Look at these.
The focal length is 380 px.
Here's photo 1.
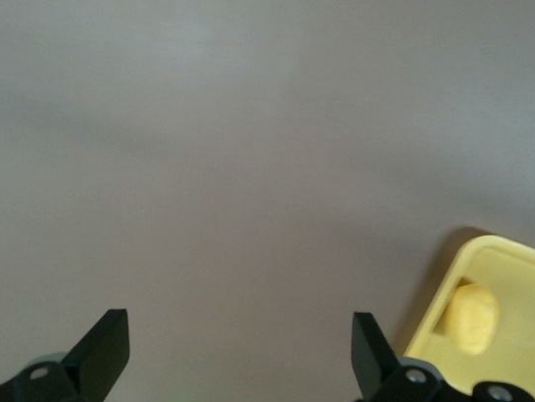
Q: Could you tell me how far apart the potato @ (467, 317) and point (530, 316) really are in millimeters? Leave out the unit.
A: 100
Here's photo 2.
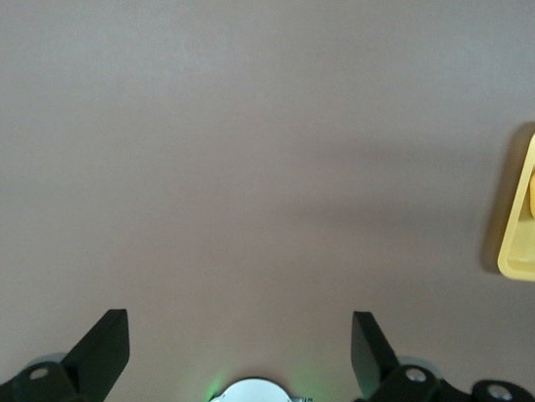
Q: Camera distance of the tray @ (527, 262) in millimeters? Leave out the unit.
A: 640
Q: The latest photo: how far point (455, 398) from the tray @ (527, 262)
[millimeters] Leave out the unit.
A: 662
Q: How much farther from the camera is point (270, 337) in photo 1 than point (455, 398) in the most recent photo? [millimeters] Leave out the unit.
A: 468
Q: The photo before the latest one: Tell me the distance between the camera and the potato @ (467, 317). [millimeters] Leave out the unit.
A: 486
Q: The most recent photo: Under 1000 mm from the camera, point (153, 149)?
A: yes
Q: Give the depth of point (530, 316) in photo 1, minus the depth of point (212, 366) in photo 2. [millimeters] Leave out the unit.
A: -202
